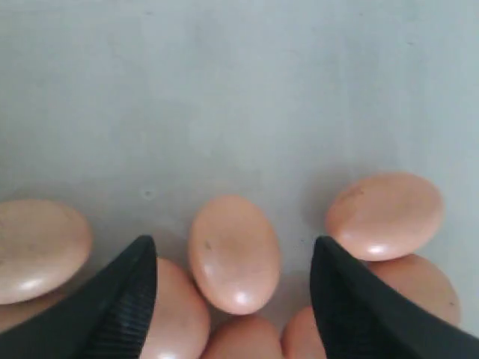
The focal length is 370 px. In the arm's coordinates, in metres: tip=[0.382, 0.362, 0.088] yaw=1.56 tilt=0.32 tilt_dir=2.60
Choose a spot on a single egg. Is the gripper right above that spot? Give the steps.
Single egg: pixel (236, 262)
Spot straight below the gripper: (218, 228)
Error right in the picture: about 0.007 m
Error up in the picture: about -0.014 m
Picture right, in the arm's axes = (cos(yaw), sin(yaw)) = (cos(1.56), sin(1.56)) = (0.011, 1.000)
Picture up, in the arm's axes = (-sin(yaw), cos(yaw)) = (-1.000, 0.011)
Move = error right * picture right + error up * picture up = 0.007 * (0.011, 1.000) + (-0.014) * (-1.000, 0.011) = (0.014, 0.007) m
Goal = tip + move = (0.382, 0.362) + (0.014, 0.007) = (0.396, 0.369) m
Length of the move = sqrt(0.014^2 + 0.007^2) = 0.016 m
Lined up (within 0.02 m)? 0.016 < 0.02, so yes
